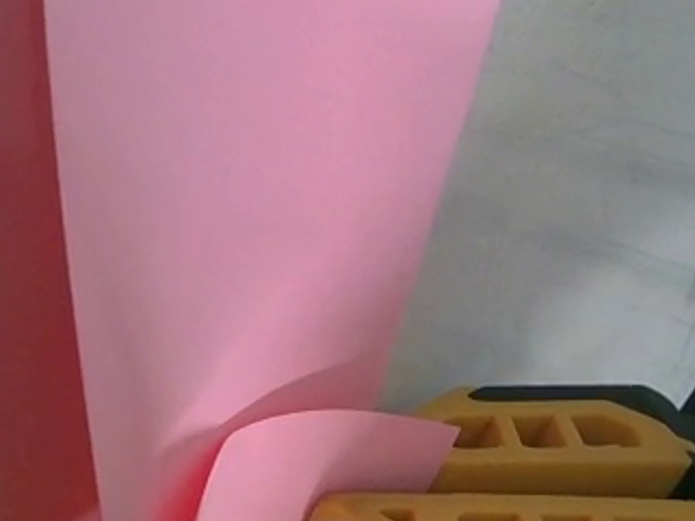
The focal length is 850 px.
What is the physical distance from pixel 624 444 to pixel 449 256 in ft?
0.15

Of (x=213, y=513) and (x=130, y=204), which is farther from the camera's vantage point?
(x=213, y=513)

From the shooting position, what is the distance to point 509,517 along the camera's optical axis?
0.14m

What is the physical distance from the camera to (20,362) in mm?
83

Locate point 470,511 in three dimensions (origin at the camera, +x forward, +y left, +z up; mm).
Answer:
(138, -19, -40)

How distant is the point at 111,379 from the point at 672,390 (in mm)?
433

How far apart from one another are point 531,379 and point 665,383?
0.760 feet

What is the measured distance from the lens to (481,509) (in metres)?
0.14

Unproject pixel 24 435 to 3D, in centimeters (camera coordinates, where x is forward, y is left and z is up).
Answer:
(8.6, 3.4, -1.9)

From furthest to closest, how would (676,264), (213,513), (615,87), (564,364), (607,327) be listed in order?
1. (676,264)
2. (607,327)
3. (564,364)
4. (615,87)
5. (213,513)

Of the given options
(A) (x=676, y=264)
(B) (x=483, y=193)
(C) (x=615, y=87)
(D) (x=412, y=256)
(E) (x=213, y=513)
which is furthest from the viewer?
(A) (x=676, y=264)

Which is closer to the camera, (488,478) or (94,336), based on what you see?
(94,336)

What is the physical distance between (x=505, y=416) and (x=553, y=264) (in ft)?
0.24

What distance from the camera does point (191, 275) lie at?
0.10m

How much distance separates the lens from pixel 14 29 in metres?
0.07

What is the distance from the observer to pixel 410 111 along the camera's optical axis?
13.4cm

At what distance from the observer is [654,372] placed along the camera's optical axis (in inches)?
16.22

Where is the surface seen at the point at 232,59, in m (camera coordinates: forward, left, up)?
(0.096, 0.013, 0.023)

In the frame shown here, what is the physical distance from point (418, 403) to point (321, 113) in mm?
88

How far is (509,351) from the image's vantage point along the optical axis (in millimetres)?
223

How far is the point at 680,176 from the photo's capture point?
1.046ft

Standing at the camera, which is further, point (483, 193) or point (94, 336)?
point (483, 193)
